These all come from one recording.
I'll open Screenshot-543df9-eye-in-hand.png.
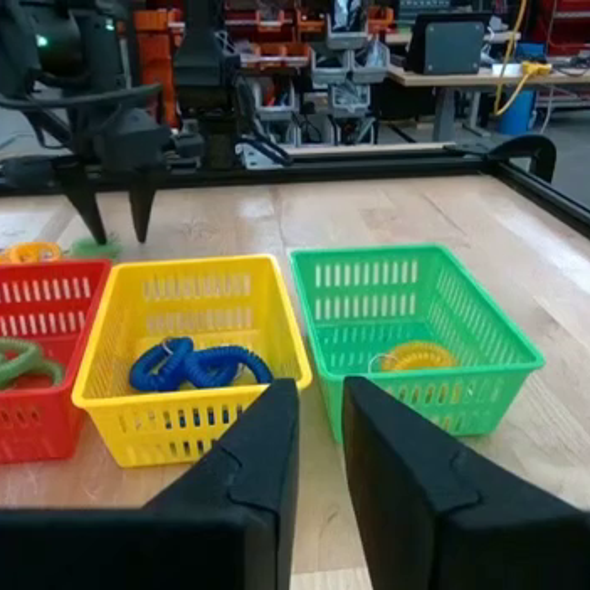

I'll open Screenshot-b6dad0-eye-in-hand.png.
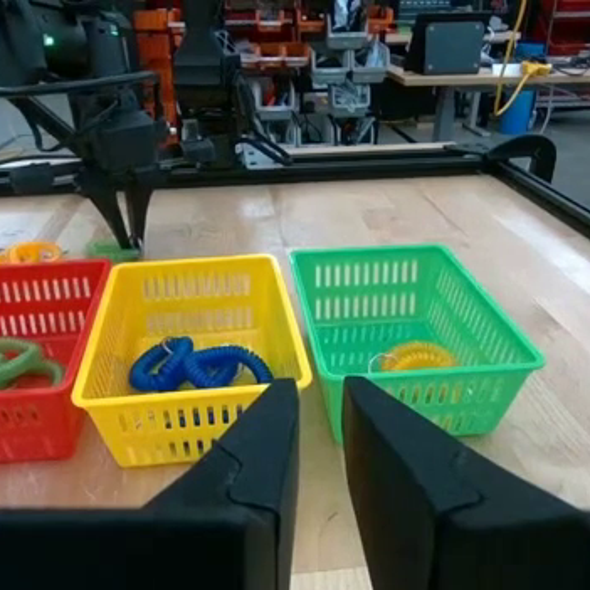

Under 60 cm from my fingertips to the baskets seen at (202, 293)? Yes
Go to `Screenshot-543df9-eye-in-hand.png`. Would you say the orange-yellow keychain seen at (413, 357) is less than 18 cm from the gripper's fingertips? No
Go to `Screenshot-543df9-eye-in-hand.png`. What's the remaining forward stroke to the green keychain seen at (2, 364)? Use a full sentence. Along where the gripper points, the separation between its tips and the green keychain seen at (2, 364) is 20.4 cm.
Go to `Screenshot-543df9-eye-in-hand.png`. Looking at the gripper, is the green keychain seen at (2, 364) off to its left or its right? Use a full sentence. Relative to the gripper, the green keychain seen at (2, 364) is on the left.
